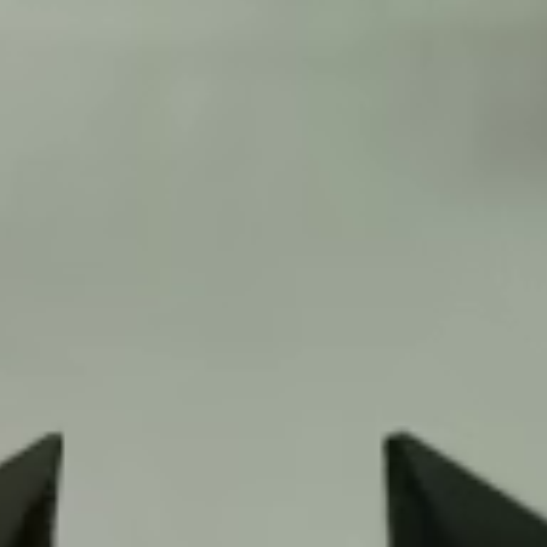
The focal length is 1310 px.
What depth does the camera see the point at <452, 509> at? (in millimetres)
roughly 166 mm
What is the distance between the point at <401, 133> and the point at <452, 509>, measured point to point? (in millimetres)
roughly 114 mm
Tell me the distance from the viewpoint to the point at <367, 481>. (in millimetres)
roughly 292 mm
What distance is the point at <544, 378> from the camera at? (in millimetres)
roughly 255 mm
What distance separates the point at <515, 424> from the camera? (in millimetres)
roughly 261 mm
